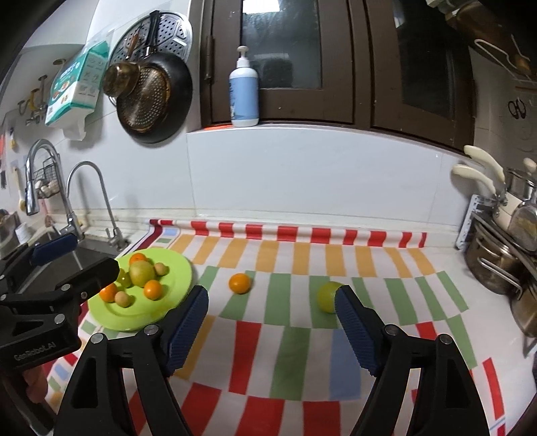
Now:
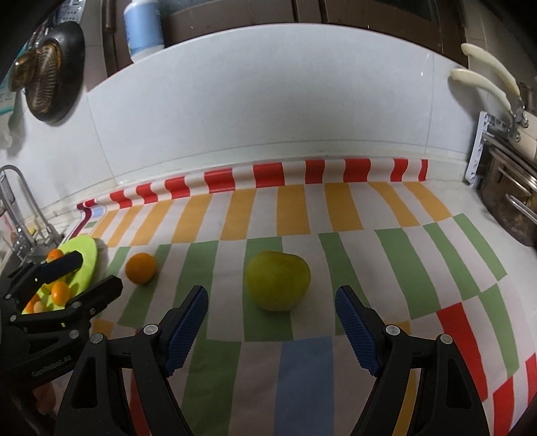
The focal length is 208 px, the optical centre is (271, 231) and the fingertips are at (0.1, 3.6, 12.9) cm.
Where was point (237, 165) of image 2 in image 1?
[301, 225]
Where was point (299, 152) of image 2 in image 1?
[341, 222]
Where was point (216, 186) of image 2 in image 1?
[282, 236]
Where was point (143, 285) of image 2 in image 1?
[239, 295]
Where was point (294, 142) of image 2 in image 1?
[339, 215]
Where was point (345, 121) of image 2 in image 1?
[374, 205]
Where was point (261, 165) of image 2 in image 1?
[318, 228]
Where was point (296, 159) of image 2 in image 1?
[339, 227]
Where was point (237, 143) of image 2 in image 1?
[303, 209]
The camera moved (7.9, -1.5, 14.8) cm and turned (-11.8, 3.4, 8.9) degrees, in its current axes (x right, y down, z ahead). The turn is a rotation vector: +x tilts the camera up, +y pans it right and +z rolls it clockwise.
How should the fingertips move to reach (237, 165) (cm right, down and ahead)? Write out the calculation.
Match in image 1: (301, 225)
Lens distortion: small
With the camera's turn undone = (301, 225) rotated by (11.8, -3.4, -8.9) degrees = (285, 178)
Disparity in x = 285 - 237 = 48 px
Pixels from centre = 285 - 271 = 14 px
Depth = (focal length * move right - pixels from centre * move ahead) / disparity = (208 * 7.9 - 14 * 14.8) / 48 = (1643.2 - 207.2) / 48 = 1436 / 48 = 29.9 cm
Right of the camera ≈ -5.0 cm
Down from the camera ≈ -9.9 cm
From the fingertips = (right, down, depth) - fingertips = (-5.0, -9.9, 29.9) - (0.1, 3.6, 12.9) = (-5.1, -13.5, 17.0) cm
Between the fingers? no
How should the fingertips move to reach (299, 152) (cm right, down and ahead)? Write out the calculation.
Match in image 1: (341, 222)
Lens distortion: too large to triangulate
Estimated depth ≈ 29.5 cm
Right of the camera ≈ 4.2 cm
Down from the camera ≈ -11.9 cm
From the fingertips = (right, down, depth) - fingertips = (4.2, -11.9, 29.5) - (0.1, 3.6, 12.9) = (4.1, -15.5, 16.6) cm
Between the fingers? no
